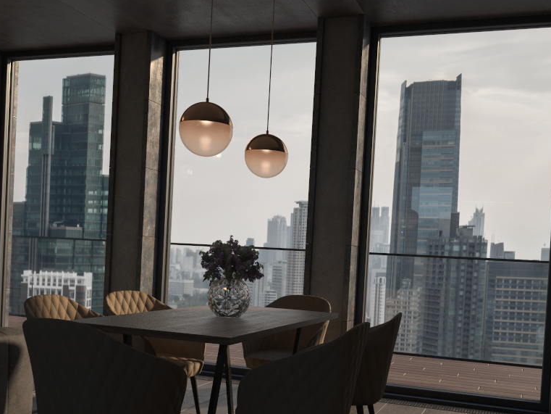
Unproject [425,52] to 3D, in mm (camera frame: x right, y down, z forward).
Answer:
(1204, -1229, 5241)

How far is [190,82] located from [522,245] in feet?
10.6

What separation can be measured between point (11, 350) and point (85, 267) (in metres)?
2.79

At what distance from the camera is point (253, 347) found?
405 centimetres

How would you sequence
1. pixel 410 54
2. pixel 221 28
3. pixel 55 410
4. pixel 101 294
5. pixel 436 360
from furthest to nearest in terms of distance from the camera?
1. pixel 101 294
2. pixel 221 28
3. pixel 410 54
4. pixel 436 360
5. pixel 55 410

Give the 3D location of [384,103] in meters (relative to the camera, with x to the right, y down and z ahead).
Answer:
(0.89, -0.84, 5.33)

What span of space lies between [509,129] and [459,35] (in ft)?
2.79

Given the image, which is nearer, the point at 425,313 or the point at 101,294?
the point at 425,313

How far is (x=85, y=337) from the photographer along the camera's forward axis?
6.85 ft

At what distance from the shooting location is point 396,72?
532cm

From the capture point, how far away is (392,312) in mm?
5131

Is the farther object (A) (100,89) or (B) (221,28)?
(A) (100,89)

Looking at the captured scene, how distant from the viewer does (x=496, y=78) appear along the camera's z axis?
5.02 meters

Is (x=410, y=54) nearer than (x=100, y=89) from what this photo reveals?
Yes

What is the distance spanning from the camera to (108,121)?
632 cm

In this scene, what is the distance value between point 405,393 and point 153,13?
12.1 ft

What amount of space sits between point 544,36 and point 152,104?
329cm

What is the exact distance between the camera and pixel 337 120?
5.18 meters

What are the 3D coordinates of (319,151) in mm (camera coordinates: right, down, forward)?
(357, -438, 5211)

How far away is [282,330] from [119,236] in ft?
10.8

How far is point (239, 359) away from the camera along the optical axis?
5597mm

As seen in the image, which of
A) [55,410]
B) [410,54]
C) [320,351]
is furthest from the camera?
[410,54]

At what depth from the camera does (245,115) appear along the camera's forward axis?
5784mm
